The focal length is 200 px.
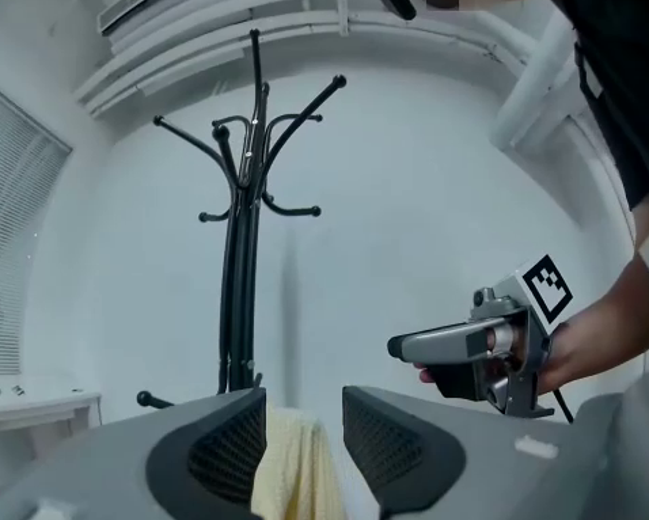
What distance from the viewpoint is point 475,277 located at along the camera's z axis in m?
0.696

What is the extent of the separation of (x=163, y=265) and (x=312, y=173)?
0.780 metres

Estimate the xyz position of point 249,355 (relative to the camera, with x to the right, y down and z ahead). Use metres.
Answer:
(-0.102, 0.129, 0.247)

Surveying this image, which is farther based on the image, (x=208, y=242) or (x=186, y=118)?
(x=186, y=118)

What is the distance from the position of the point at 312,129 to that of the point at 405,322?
0.953m

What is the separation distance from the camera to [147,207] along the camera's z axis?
0.882 meters

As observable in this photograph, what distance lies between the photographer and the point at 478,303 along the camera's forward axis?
8.89 inches

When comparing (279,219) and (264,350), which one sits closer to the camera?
(264,350)

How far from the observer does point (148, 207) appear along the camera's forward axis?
88.1 cm

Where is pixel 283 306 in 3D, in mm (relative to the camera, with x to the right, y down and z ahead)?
(-142, 159, 685)

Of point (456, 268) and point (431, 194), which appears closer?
point (456, 268)

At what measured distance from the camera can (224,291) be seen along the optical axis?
270mm

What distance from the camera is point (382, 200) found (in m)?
0.801

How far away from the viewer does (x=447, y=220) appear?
0.767 metres

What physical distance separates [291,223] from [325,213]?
0.135 metres

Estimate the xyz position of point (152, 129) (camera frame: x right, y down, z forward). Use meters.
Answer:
(-1.249, -1.054, 1.133)

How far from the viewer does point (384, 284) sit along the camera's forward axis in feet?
2.291

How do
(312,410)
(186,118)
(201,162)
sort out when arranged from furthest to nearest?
(186,118)
(201,162)
(312,410)

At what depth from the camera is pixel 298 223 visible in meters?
0.781

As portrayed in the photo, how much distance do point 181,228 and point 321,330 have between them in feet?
2.537

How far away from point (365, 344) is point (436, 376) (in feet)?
1.453

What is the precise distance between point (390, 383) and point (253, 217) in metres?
0.642

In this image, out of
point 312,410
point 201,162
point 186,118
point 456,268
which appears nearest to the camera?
point 312,410
